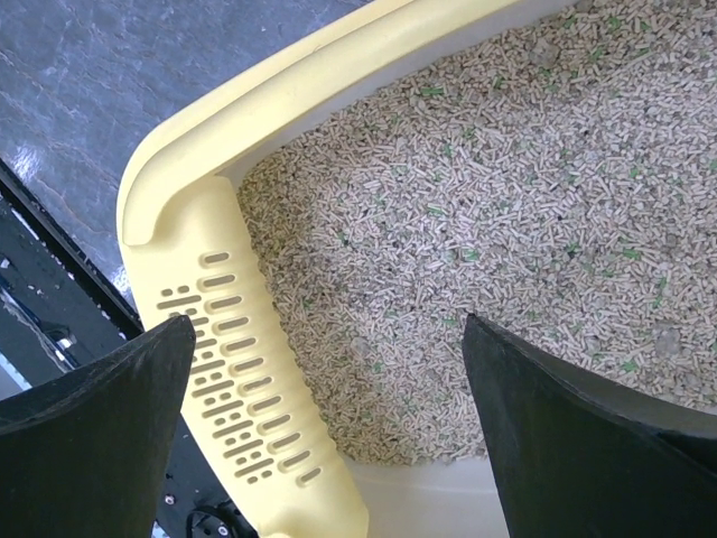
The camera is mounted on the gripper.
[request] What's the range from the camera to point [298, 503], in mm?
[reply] I'd say 268 mm.
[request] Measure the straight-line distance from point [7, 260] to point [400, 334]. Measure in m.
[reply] Best guess: 0.326 m.
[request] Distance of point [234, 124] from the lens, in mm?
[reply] Point [234, 124] sits about 196 mm away.
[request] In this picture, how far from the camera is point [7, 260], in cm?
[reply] About 37.9 cm.
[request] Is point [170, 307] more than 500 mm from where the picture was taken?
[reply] nope
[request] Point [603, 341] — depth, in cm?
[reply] Its depth is about 28.5 cm.
